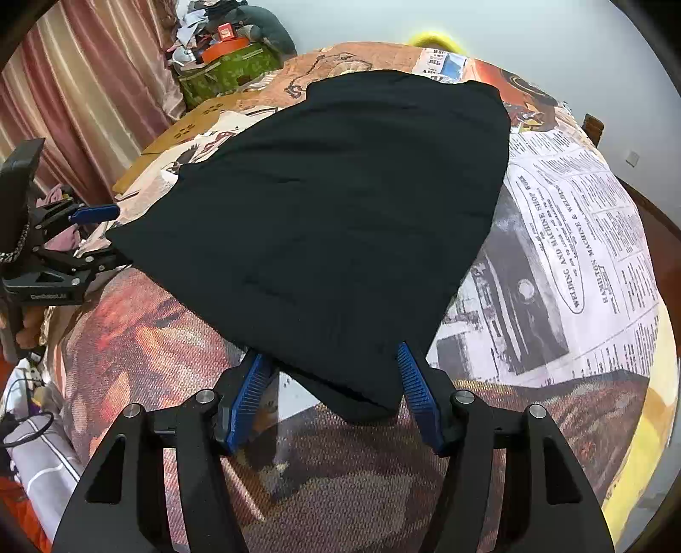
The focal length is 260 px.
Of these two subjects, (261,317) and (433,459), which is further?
(261,317)

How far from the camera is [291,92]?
474 millimetres

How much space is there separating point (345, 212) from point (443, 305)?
75 mm

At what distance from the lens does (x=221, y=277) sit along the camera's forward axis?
12.8 cm

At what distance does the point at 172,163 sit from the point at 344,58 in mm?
477

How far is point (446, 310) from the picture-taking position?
12.7 cm

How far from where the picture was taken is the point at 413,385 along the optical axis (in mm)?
89

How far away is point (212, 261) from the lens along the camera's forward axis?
0.133 meters

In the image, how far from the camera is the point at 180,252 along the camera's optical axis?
14.0 cm

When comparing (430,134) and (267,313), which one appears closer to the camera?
(267,313)

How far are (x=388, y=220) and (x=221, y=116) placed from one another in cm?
53.3

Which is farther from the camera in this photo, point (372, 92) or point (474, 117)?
point (372, 92)

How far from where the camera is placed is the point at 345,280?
0.408ft

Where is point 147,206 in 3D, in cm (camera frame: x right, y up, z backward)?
(-23.9, 9.9, -26.6)

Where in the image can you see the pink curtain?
(85, 85)

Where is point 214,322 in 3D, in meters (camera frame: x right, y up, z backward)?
(-0.057, -0.019, -0.116)

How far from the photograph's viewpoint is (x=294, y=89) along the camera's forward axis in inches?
18.90

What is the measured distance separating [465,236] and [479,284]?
3.0 cm
